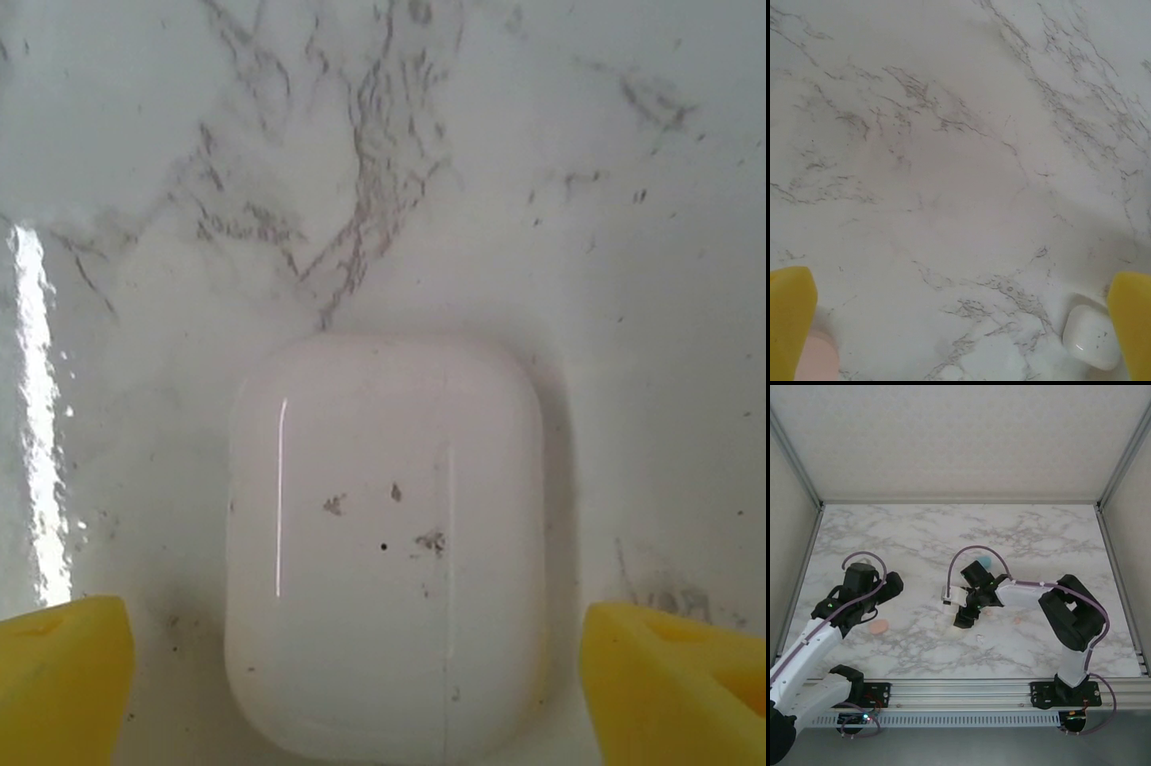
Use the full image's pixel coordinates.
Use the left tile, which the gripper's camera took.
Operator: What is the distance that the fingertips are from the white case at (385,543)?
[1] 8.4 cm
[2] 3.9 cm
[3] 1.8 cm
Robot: [3]
